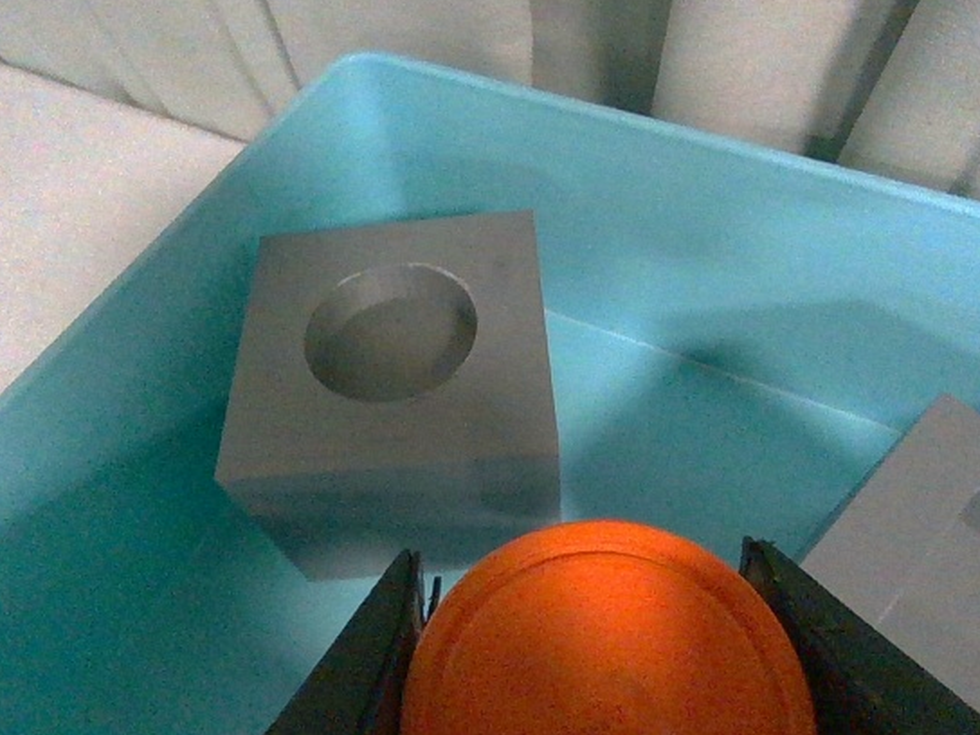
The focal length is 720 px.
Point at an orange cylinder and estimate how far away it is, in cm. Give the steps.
Position in the image: (613, 681)
Edges: (409, 672), (802, 672)
Apparent span = 802 - 409 = 393 px
True span: about 4.3 cm
Depth = focal length * true span / apparent span = 720 * 4.3 / 393 = 7.9 cm
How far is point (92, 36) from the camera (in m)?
0.38
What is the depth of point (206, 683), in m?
0.23
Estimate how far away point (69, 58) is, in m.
0.41
